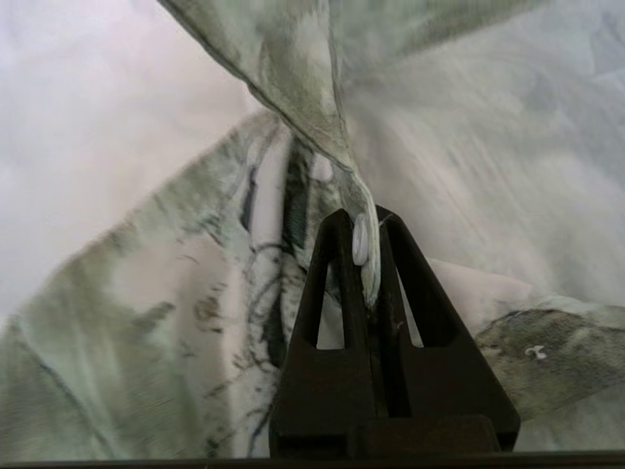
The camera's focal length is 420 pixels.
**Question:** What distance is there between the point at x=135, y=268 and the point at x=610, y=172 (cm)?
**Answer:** About 17.6 cm apart.

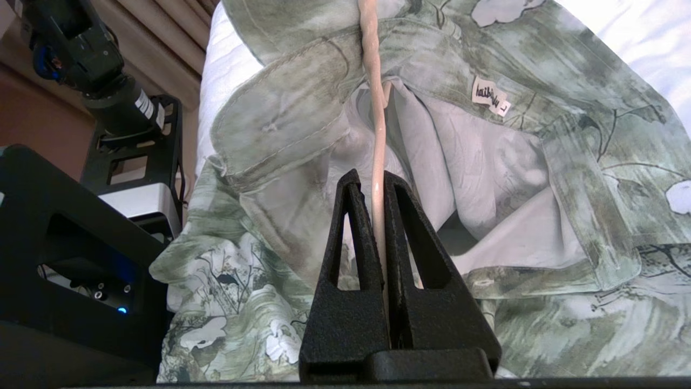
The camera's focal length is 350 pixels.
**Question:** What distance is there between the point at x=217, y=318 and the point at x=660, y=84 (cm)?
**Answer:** About 47.0 cm apart.

